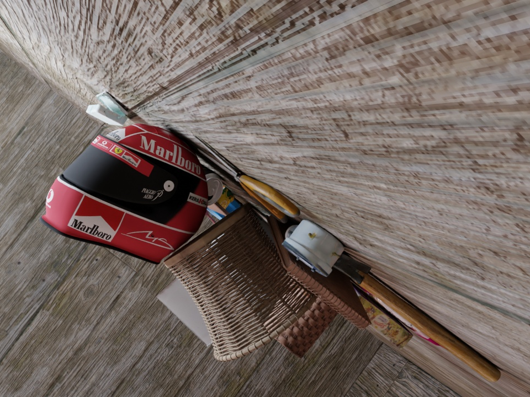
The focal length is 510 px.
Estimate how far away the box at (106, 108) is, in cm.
111.2
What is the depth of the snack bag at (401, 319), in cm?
101.6
